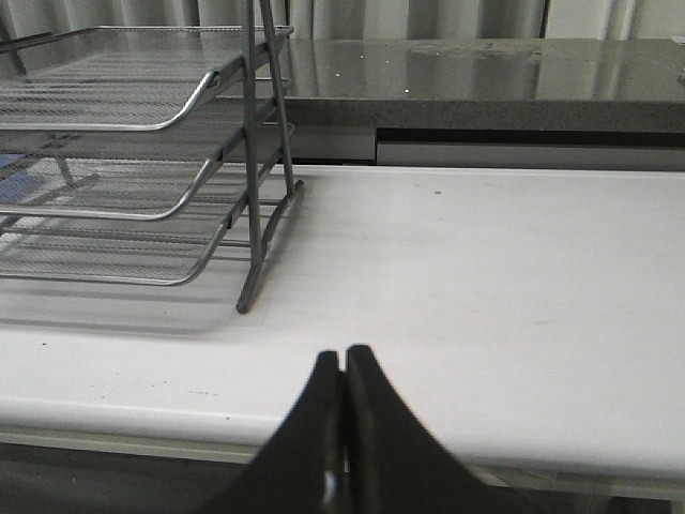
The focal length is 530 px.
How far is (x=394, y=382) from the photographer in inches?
14.62

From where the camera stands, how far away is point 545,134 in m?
0.72

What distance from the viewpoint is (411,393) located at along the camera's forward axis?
0.36 metres

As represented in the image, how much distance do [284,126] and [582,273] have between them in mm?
342

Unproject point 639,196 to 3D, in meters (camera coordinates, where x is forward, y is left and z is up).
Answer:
(0.641, -0.362, 0.058)

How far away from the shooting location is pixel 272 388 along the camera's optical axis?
0.37 metres

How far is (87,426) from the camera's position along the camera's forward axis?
352 millimetres

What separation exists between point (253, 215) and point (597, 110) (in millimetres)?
480

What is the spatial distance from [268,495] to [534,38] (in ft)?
4.38

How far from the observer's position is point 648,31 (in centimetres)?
116.7

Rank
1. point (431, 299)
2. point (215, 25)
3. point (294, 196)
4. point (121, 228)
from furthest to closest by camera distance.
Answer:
point (215, 25) → point (294, 196) → point (121, 228) → point (431, 299)

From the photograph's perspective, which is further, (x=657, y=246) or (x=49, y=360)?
(x=657, y=246)

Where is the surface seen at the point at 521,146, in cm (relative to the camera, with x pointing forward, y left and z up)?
(72.2, -24.9, 13.4)

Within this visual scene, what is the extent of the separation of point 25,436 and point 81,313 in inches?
4.41

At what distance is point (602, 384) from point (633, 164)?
0.45 meters

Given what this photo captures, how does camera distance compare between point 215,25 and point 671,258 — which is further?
point 215,25

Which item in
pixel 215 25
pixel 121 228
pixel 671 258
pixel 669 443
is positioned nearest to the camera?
pixel 669 443

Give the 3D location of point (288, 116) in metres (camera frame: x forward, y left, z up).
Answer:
(0.729, 0.070, 0.177)

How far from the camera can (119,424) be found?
349mm

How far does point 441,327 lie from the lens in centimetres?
42.5

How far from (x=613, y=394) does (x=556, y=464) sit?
73mm

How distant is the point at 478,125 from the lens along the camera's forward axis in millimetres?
706
